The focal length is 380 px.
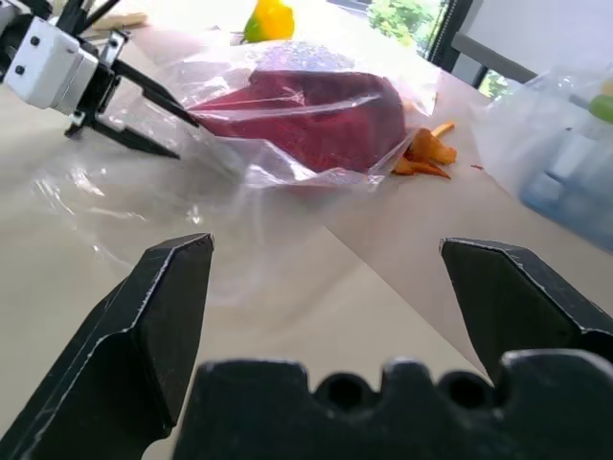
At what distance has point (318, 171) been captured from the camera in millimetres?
335

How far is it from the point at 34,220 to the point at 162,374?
27.2 cm

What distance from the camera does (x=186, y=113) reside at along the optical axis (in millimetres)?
322

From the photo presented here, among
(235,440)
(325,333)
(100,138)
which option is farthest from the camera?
(100,138)

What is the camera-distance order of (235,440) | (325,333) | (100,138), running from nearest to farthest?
(235,440)
(325,333)
(100,138)

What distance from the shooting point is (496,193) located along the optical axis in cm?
40.6

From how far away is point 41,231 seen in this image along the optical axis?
26.6cm

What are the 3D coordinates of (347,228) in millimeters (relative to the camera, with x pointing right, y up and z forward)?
(36, 1, 312)

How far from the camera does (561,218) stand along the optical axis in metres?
0.381

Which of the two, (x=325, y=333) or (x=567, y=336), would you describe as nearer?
(x=567, y=336)

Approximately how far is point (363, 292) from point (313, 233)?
63 mm

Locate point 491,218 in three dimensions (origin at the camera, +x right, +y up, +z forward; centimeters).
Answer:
(18.7, 1.1, 37.3)

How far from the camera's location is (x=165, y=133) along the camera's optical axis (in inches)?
13.71

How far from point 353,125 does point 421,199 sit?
98mm

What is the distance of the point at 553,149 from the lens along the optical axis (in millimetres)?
361

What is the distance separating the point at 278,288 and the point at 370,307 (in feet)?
0.212

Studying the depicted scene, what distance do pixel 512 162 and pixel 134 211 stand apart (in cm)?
36.8

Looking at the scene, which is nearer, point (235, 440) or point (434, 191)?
point (235, 440)

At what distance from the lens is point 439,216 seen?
35.7 centimetres

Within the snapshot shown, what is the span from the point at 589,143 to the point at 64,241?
0.444m

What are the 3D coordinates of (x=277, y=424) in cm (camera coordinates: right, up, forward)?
(-0.3, -2.2, 4.3)

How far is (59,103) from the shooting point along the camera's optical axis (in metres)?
0.259

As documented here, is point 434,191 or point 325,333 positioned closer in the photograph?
point 325,333
